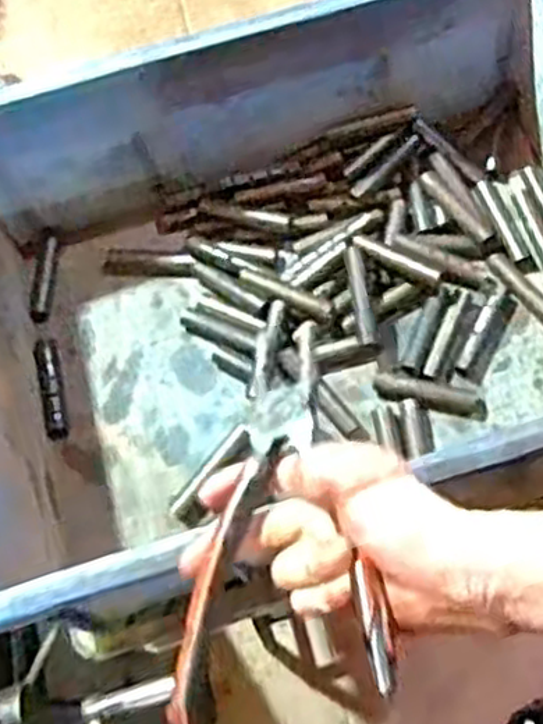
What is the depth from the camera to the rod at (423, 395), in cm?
68.3
